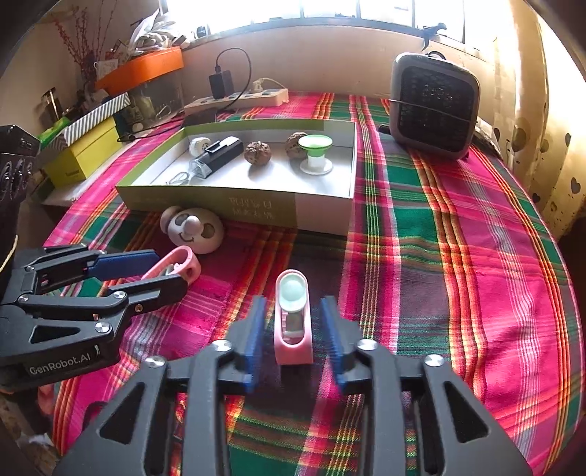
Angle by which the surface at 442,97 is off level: 83°
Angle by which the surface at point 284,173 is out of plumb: 89°
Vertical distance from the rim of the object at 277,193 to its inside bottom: 3.5 cm
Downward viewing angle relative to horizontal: 49°
